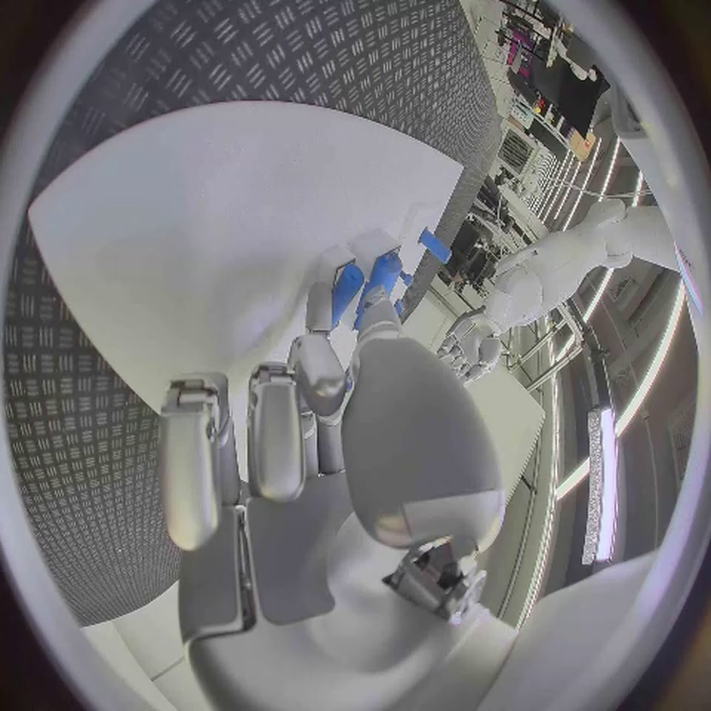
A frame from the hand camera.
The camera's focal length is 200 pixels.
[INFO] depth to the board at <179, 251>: 50 mm
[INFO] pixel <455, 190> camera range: 270 mm
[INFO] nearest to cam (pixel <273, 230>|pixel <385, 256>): pixel <273, 230>
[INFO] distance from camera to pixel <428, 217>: 222 mm
